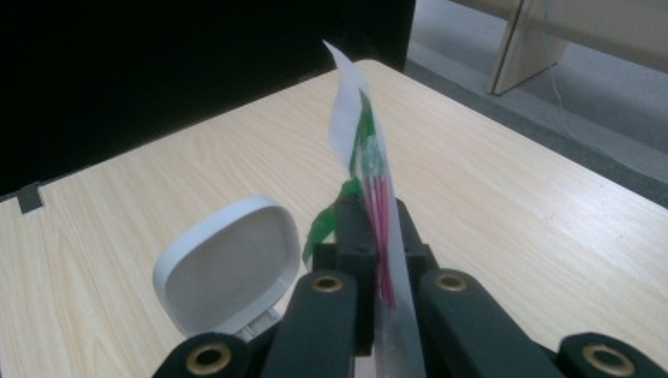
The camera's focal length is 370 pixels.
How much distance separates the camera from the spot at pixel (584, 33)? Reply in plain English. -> The depth is 139.3 centimetres.
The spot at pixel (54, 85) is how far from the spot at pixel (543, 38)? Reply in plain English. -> Close to 184.2 centimetres.
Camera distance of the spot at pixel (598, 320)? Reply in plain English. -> Around 31.7 centimetres.
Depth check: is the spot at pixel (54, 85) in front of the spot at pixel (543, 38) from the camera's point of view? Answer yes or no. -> yes
